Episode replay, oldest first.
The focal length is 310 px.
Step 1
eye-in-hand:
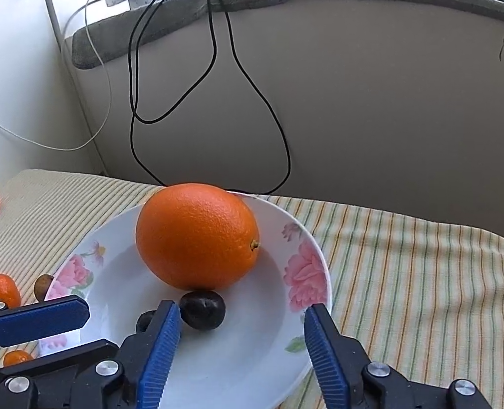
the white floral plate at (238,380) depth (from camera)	0.129 m
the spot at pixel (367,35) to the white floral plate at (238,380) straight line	0.360 m
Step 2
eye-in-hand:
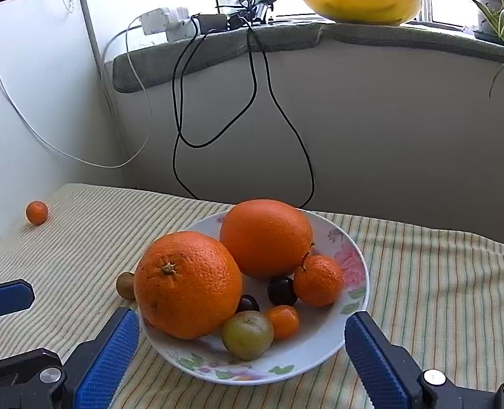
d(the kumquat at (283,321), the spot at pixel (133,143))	0.557 m
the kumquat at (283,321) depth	0.197 m
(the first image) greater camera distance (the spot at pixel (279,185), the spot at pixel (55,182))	the spot at pixel (279,185)
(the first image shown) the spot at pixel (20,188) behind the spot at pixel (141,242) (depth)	0.205 m
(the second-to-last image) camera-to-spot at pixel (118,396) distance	0.062 m
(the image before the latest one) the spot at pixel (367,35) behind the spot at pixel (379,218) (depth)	0.076 m
